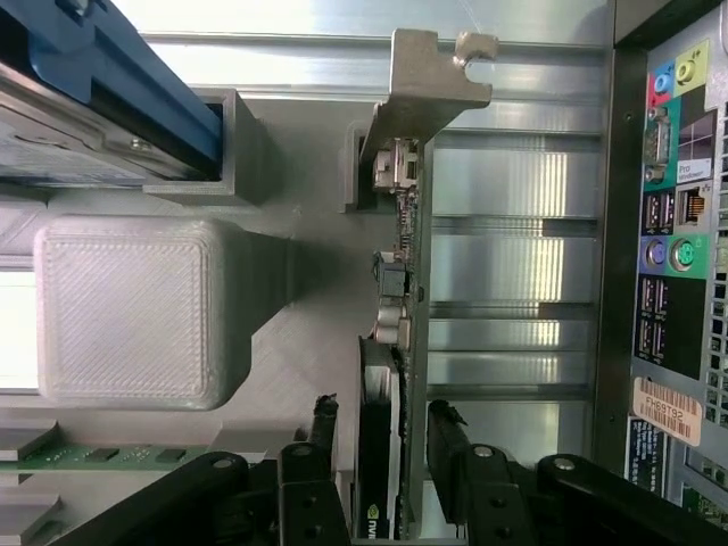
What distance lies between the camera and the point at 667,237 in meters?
0.18

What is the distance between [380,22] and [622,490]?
20.1 centimetres

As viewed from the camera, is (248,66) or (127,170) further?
(248,66)

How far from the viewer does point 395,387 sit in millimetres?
131

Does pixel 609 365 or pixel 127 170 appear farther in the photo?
pixel 609 365

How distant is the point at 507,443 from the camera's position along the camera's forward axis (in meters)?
0.22

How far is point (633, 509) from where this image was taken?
8.2cm

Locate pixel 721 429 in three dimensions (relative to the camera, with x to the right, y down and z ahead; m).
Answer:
(0.123, 0.052, 0.151)

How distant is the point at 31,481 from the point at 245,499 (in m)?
0.18

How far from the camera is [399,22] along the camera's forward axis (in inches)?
7.98

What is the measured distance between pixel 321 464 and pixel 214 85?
0.18 meters

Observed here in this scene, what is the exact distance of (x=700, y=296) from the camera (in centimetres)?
16.1

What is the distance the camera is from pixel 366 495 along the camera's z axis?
0.437 feet

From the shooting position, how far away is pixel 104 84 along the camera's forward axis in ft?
0.29

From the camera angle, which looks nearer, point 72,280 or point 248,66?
point 72,280

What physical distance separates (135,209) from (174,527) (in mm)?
154

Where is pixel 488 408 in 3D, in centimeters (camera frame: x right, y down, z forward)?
(6.1, 6.3, 21.6)
